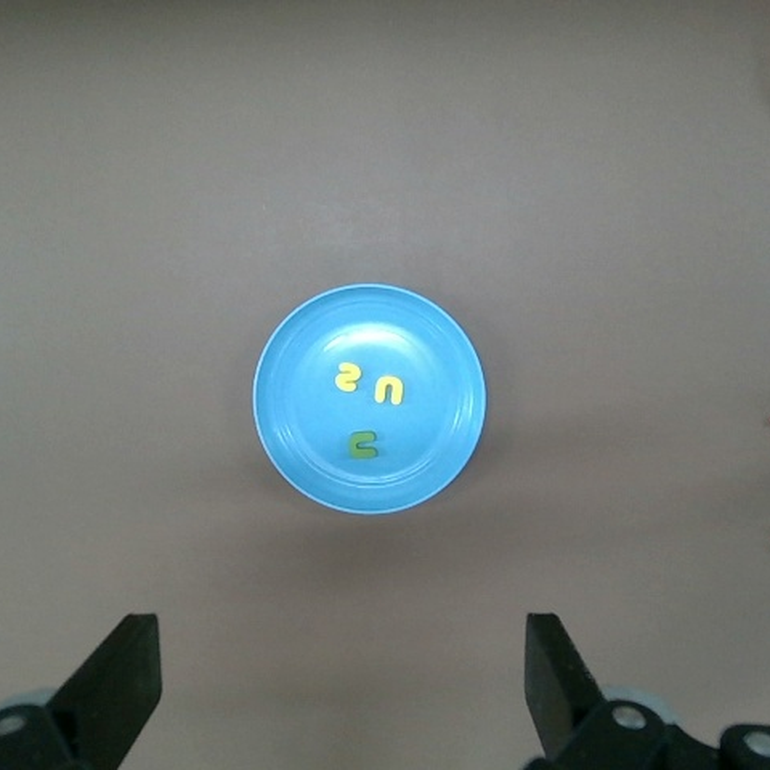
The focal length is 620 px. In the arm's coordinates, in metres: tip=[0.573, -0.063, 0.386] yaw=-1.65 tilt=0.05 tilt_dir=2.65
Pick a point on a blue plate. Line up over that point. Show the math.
Blue plate: at (369, 385)
Spot straight below the gripper: (381, 403)
Gap right in the image ≈ -0.010 m
Gap up in the image ≈ 0.016 m
Image right, in the arm's axes = (cos(yaw), sin(yaw)) = (cos(-1.65), sin(-1.65)) = (-0.079, -0.997)
Image up, in the arm's axes = (-sin(yaw), cos(yaw)) = (0.997, -0.079)
Move = gap right * image right + gap up * image up = -0.010 * (-0.079, -0.997) + 0.016 * (0.997, -0.079) = (0.017, 0.009) m
Goal = tip + move = (0.573, -0.063) + (0.017, 0.009) = (0.590, -0.054) m
Length of the move = sqrt(0.017^2 + 0.009^2) = 0.019 m
Already lined up (within 0.02 m)? 0.019 < 0.02, so yes
